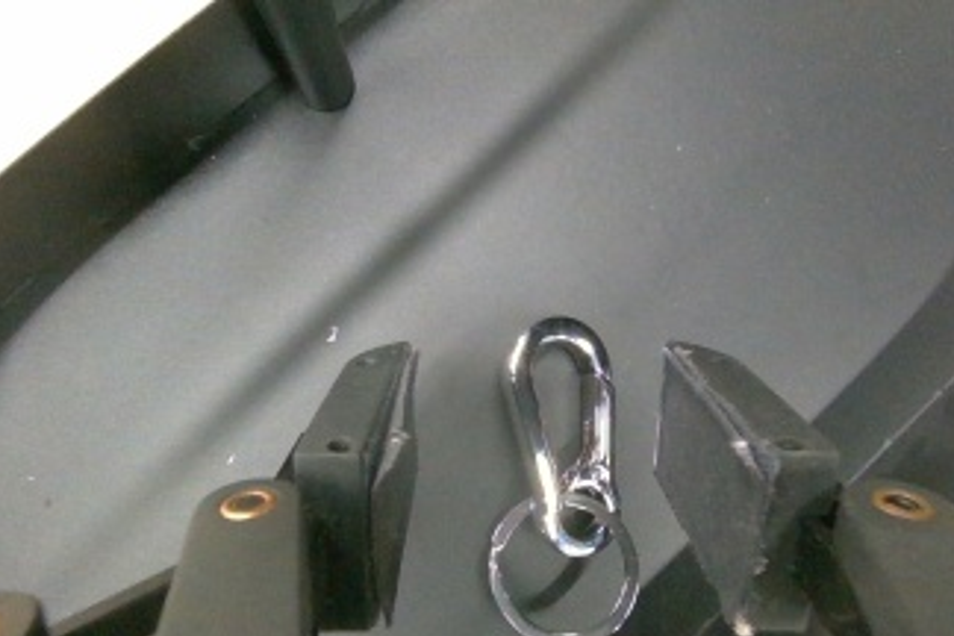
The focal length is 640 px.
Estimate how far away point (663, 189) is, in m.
0.141
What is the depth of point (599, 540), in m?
0.135
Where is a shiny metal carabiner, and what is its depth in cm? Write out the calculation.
Pixel: (560, 331)
Edge pixels: (545, 319), (592, 553)
Span in the image = √((592 - 545)² + (553 - 319)²) = 239 px
Actual span ≈ 5.0 cm
Distance from the camera = focal length · actual span / span in the image = 640 · 5.0 / 239 = 13.4 cm
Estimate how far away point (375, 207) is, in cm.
13.6
